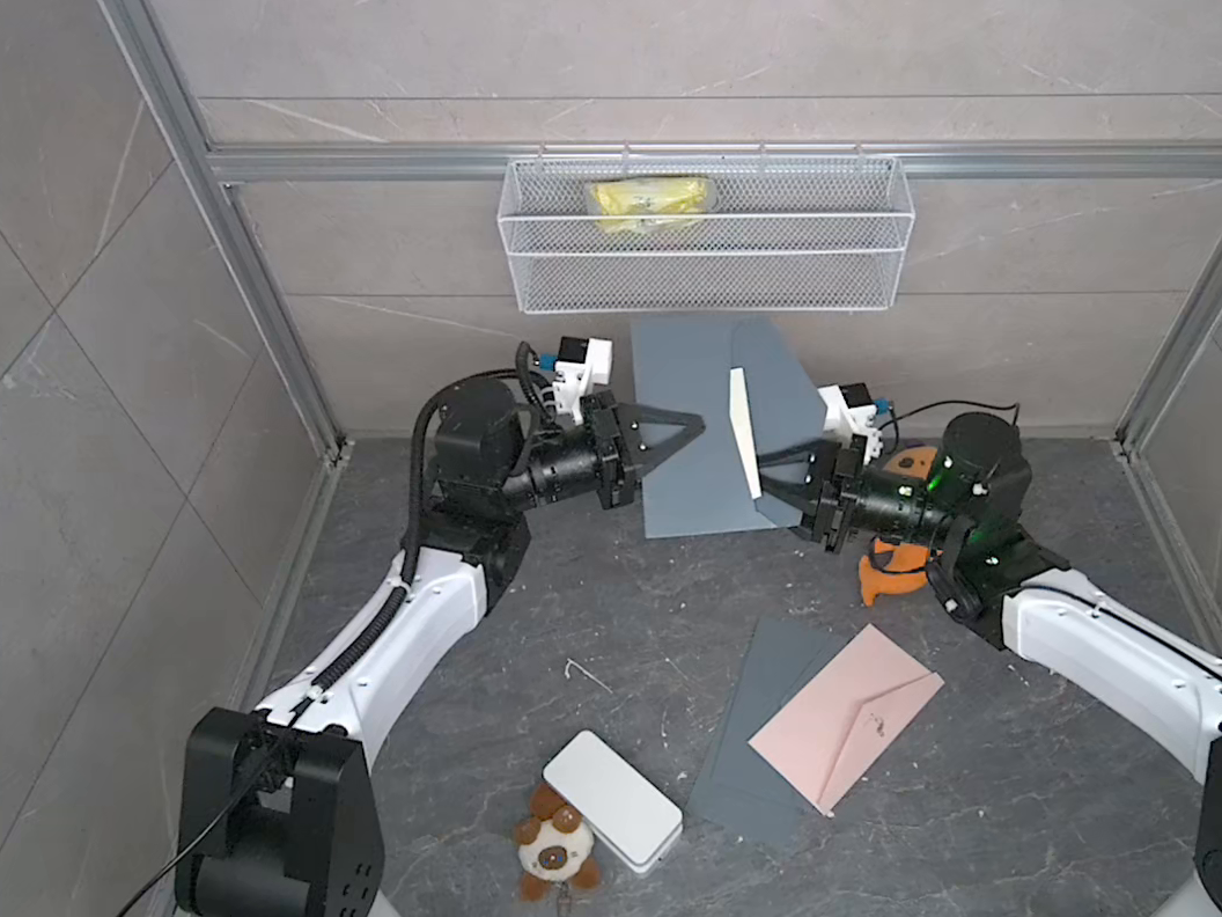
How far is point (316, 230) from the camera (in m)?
1.021
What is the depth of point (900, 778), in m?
0.910
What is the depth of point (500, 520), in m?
0.670
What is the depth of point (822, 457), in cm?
69.9
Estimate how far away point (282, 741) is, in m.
0.474
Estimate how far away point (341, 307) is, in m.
1.101
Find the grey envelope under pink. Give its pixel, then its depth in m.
(741, 785), 0.902 m
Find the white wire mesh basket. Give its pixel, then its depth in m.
(624, 233), 0.910 m
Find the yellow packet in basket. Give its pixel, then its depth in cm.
(626, 204), 85.4 cm
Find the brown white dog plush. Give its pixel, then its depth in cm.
(557, 843), 82.8 cm
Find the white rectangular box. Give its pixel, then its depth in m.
(632, 814), 0.833 m
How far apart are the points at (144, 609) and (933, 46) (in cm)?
99.0
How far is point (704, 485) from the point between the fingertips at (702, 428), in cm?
5.7
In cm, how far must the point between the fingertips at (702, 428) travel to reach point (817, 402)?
10.6
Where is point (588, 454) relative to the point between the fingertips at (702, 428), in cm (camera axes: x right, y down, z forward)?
-9.4, 2.5, -4.9
